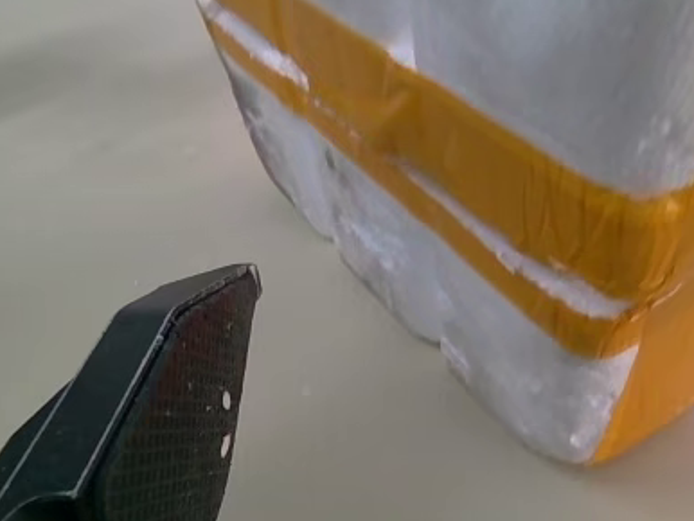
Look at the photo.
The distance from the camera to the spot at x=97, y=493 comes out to 61 millimeters.
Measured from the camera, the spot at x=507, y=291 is 186 millimeters away.
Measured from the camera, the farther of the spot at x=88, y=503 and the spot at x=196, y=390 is the spot at x=196, y=390.
